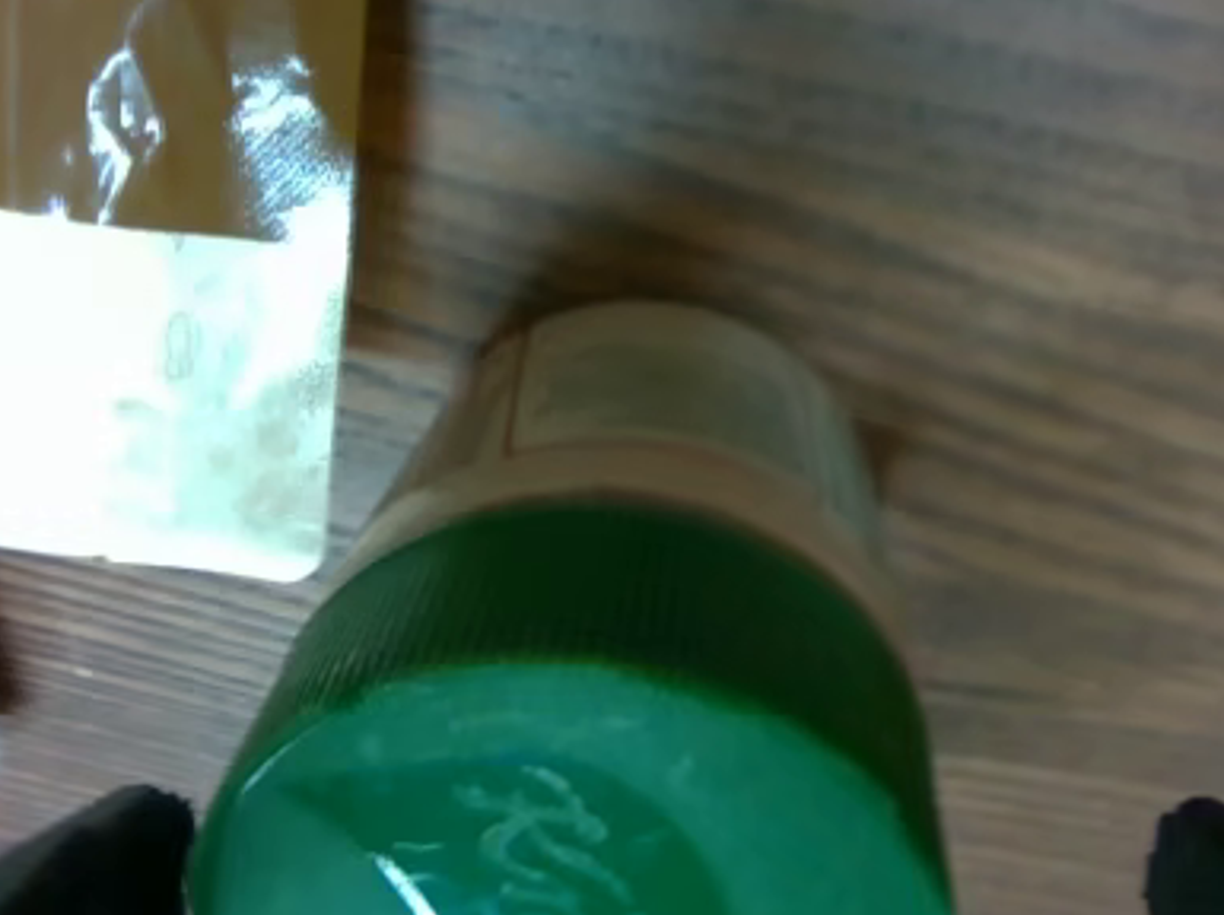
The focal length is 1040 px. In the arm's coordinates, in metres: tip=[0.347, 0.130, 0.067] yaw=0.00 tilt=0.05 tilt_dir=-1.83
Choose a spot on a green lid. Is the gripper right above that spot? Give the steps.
Green lid: pixel (570, 827)
Going straight down, the gripper lands at: (691, 847)
Gap right in the picture ≈ -0.009 m
Gap up in the picture ≈ 0.015 m
Picture right, in the arm's axes = (cos(yaw), sin(yaw)) = (cos(0.00), sin(0.00)) = (1.000, 0.000)
Picture up, in the arm's axes = (-sin(yaw), cos(yaw)) = (0.000, 1.000)
Move = gap right · picture right + gap up · picture up = -0.009 · (1.000, 0.000) + 0.015 · (0.000, 1.000) = (-0.009, 0.015) m
Target = tip + move = (0.347, 0.130) + (-0.009, 0.015) = (0.338, 0.145) m
Length of the move = √((-0.009)² + 0.015²) = 0.017 m
Lined up (within 0.02 m)? 0.017 < 0.02, so yes
